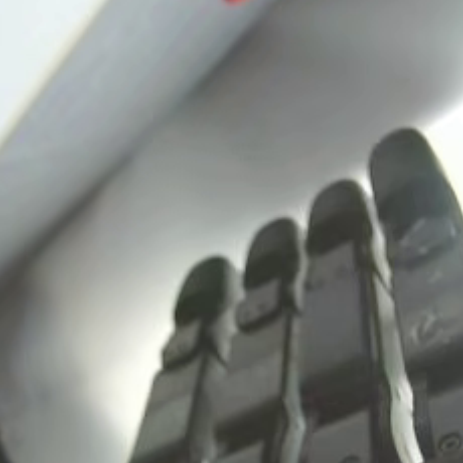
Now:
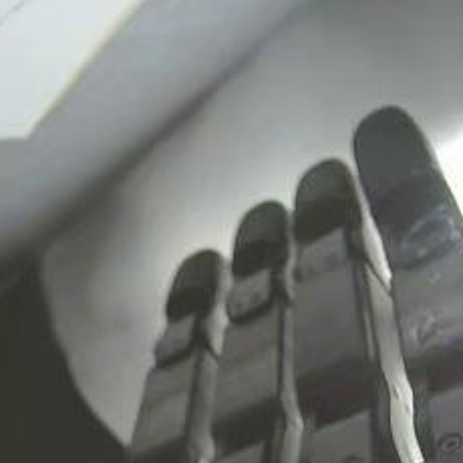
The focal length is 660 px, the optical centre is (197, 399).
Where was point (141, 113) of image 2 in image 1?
[35, 214]
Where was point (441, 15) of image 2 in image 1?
[284, 117]
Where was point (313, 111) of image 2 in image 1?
[189, 201]
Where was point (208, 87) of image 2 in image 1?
[96, 184]
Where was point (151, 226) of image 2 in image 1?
[62, 305]
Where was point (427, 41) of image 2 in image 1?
[275, 139]
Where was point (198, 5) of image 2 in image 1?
[63, 131]
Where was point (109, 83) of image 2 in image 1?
out of view
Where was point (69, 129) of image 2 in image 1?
out of view
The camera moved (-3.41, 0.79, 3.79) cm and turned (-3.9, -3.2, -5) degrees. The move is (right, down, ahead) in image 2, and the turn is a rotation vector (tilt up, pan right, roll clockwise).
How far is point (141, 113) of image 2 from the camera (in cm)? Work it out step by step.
Match in image 1: (35, 214)
Lens distortion: small
With the camera's turn undone = (35, 214) rotated by (3.9, 3.2, 5) degrees = (89, 155)
Disparity in x = 89 - 141 = -52 px
Pixels from centre = 89 - 197 = -108 px
Depth = (focal length × move right - pixels from centre × move ahead) / disparity = (660 × (-3.41) - (-108) × 3.79) / (-52) = (-2250.6 - (-409.32)) / (-52) = -1841.28 / (-52) = 35.4 cm
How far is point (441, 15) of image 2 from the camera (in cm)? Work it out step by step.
Match in image 1: (284, 117)
Lens distortion: small
With the camera's turn undone = (284, 117) rotated by (3.9, 3.2, 5) degrees = (353, 70)
Disparity in x = 353 - 441 = -88 px
Pixels from centre = 353 - 197 = 156 px
Depth = (focal length × move right - pixels from centre × move ahead) / disparity = (660 × (-3.41) - 156 × 3.79) / (-88) = (-2250.6 - 591.24) / (-88) = -2841.84 / (-88) = 32.3 cm
